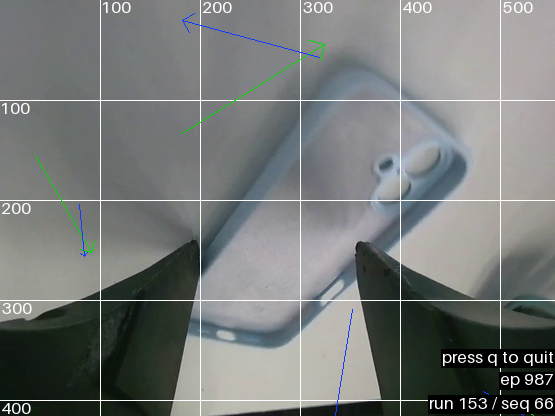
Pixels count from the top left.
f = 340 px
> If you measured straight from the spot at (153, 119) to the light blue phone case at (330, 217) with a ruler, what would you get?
roughly 8.7 cm
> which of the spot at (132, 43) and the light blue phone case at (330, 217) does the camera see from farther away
the light blue phone case at (330, 217)
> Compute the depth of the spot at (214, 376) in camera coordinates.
roughly 23.6 cm
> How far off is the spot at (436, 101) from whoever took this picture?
roughly 13.0 cm
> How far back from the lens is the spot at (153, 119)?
roughly 11.2 cm
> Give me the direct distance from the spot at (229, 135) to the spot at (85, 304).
roughly 7.0 cm
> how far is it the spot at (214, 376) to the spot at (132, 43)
roughly 21.6 cm
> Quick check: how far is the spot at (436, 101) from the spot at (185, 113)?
roughly 9.4 cm
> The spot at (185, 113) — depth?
roughly 11.3 cm
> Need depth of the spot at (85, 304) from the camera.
roughly 8.3 cm
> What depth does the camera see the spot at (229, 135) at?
roughly 12.2 cm
